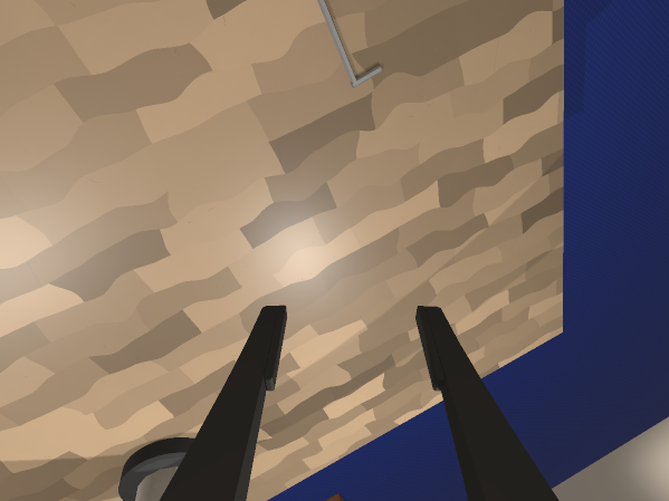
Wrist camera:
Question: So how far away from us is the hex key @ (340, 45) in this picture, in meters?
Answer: 0.235 meters.

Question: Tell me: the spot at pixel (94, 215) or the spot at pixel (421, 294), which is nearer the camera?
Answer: The spot at pixel (94, 215).

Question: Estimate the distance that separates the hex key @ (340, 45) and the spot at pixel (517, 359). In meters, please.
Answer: 2.392 meters.

